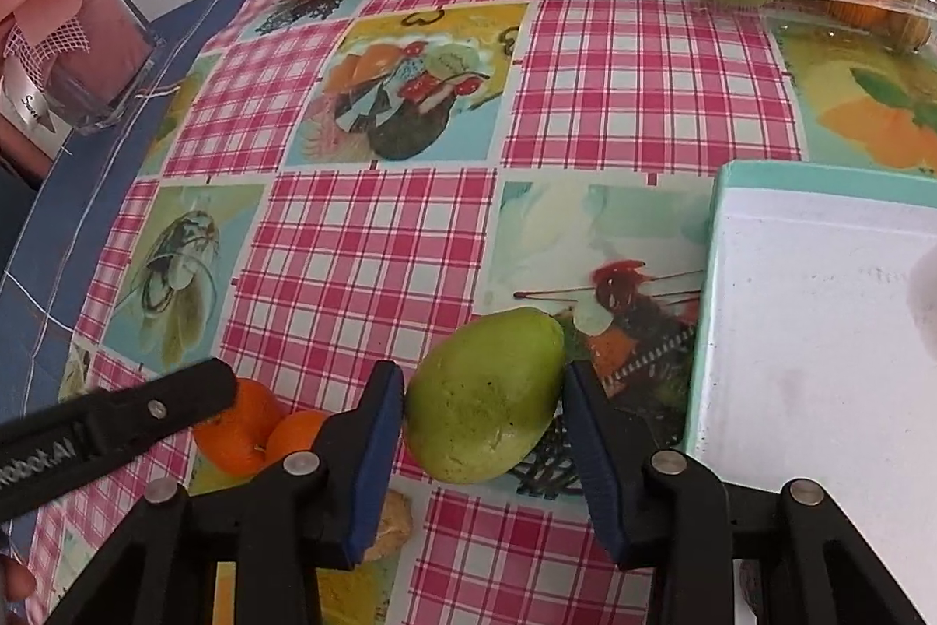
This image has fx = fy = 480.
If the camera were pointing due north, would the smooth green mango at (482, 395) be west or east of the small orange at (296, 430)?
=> east
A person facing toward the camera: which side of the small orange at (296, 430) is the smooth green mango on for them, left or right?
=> left
